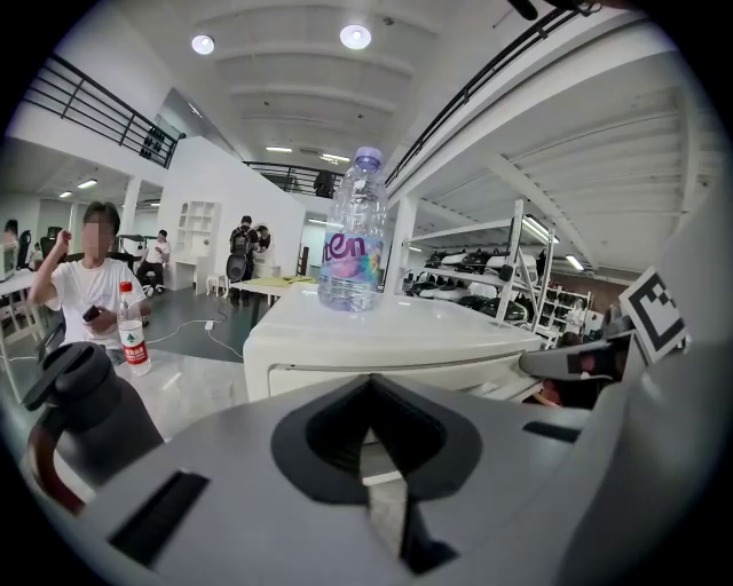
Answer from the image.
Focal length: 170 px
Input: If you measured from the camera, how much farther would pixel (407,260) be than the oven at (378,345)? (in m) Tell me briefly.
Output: Around 2.71 metres deeper.
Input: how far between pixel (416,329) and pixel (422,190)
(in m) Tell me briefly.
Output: Around 2.88 metres, point to point.
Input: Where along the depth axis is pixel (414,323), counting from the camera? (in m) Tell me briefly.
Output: Approximately 0.19 metres.
